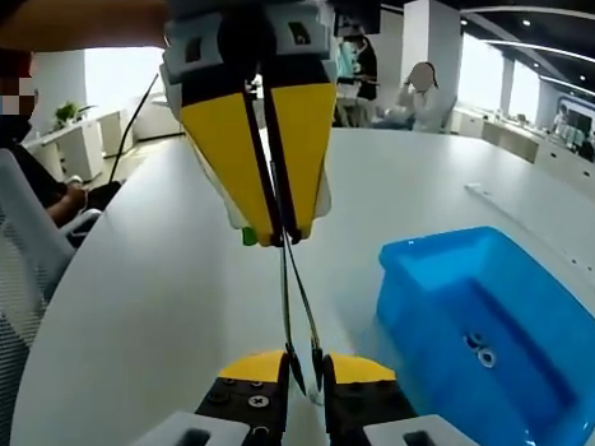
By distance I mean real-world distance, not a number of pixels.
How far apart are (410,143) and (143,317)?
0.698 meters

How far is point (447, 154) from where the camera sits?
0.583 m

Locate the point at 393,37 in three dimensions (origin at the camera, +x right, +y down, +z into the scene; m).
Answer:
(1.471, -2.959, 3.324)

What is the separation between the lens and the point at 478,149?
0.696 metres

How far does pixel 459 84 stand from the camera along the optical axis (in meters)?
3.469

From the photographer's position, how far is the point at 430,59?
9.612 ft

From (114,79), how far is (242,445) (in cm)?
451.8

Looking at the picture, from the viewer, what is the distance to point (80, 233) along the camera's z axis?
55.0 centimetres

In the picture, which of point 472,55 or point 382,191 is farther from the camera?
point 472,55

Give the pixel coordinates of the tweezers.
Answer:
(284, 282)

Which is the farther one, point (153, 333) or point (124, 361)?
point (153, 333)

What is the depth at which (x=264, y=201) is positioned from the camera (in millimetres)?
68

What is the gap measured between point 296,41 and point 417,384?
7.37 inches

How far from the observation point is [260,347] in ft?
0.507

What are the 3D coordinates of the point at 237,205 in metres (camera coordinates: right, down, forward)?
(-0.015, -0.004, 0.068)

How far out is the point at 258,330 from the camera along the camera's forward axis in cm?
16.5

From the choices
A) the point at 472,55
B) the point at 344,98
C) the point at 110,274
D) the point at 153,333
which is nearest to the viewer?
the point at 153,333

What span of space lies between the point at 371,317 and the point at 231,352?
0.320 feet
